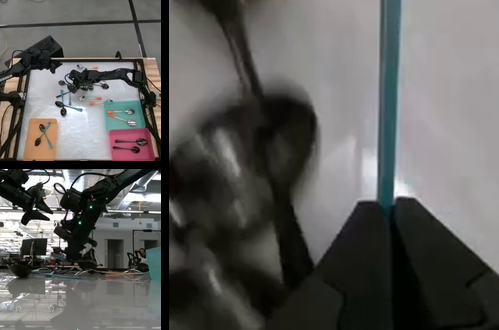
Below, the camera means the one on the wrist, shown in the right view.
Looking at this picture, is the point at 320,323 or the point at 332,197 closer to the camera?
the point at 320,323

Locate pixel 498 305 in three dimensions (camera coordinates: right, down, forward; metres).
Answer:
(0.019, 0.016, 0.068)

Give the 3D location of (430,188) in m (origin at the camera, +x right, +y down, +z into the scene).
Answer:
(0.027, 0.006, 0.167)

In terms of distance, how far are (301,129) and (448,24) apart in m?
0.06

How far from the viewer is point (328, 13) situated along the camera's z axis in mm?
175

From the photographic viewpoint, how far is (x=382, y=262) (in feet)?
0.27

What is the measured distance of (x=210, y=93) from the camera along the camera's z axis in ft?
0.55

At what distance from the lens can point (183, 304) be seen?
144 millimetres

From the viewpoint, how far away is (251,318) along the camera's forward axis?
0.461ft

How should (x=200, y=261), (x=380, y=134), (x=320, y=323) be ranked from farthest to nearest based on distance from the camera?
(x=380, y=134)
(x=200, y=261)
(x=320, y=323)

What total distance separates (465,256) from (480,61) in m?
0.10

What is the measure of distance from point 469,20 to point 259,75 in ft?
0.22

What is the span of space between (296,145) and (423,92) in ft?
0.15

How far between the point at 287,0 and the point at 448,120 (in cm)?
6.1

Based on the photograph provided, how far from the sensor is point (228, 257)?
0.14m

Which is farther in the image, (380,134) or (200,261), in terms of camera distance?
(380,134)

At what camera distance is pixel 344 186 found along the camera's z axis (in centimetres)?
16.6

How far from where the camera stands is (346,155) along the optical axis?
168 millimetres

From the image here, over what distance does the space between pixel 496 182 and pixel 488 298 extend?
0.336 feet

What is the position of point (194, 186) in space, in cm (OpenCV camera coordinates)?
(-3.5, 0.5, 14.6)

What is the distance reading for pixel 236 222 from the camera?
14.3cm

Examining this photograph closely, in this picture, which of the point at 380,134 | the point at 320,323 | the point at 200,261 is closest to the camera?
the point at 320,323
